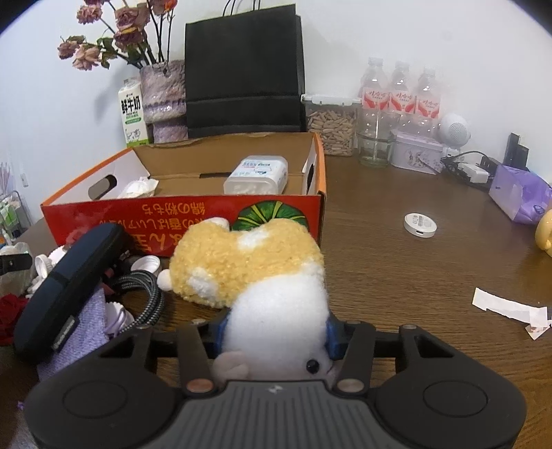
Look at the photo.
Let me know the depth of the box at (186, 216). (Unit: cm) Return JSON.
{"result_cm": 19.1}
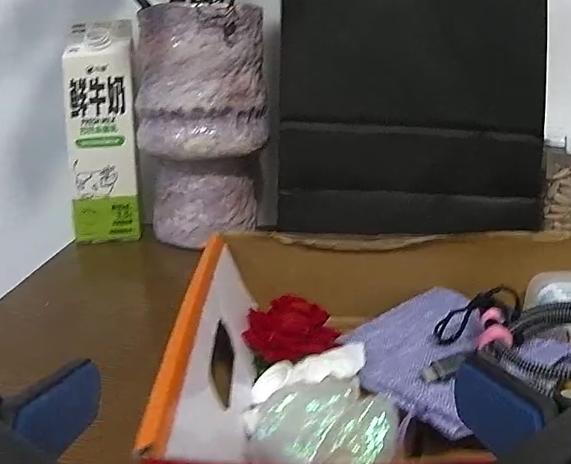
Let me know the depth of pixel (566, 128). (Unit: cm) Return JSON.
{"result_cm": 58.0}
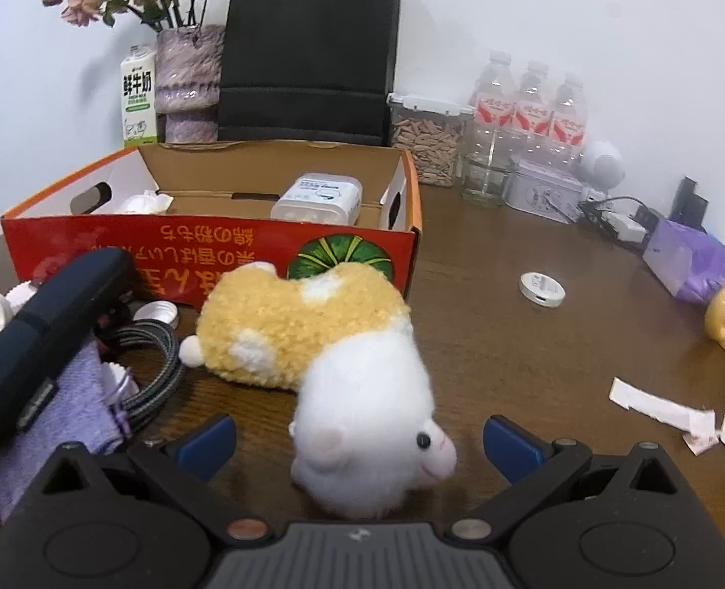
Let me know the depth of the plush sheep at (340, 362). (Unit: cm) Return JSON.
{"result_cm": 14.2}
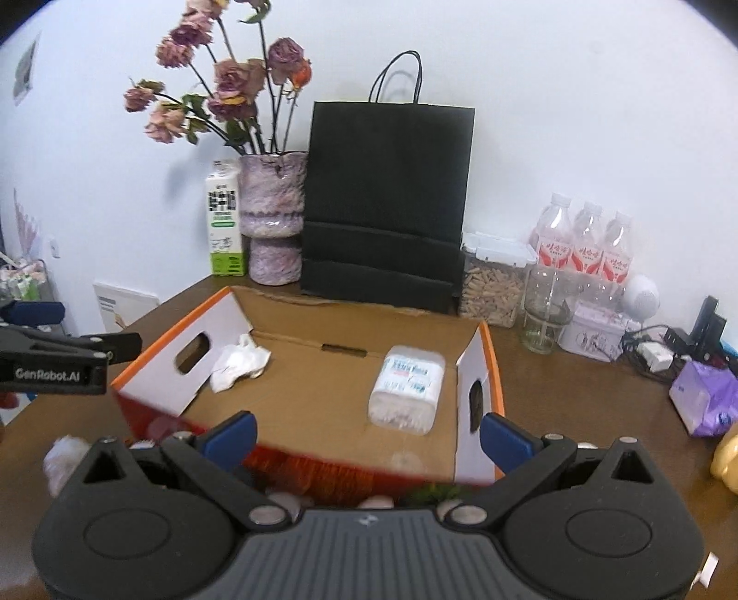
Let me know the depth of the seed jar at (494, 282). (Unit: cm) Return JSON.
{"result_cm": 48.9}
